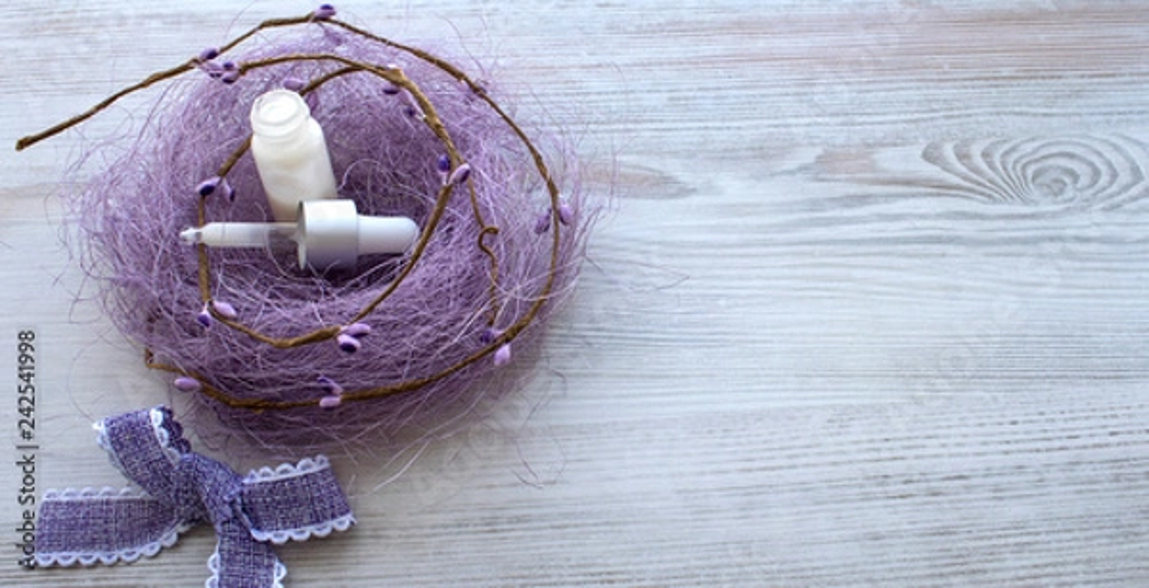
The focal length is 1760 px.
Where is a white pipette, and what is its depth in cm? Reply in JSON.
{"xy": [316, 234], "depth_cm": 64.1}
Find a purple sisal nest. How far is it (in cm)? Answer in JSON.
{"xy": [295, 303], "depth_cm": 65.3}
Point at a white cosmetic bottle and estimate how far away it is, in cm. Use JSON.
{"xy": [290, 154], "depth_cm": 64.0}
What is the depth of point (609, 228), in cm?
71.0
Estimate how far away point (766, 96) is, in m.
0.745
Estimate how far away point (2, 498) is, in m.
0.655
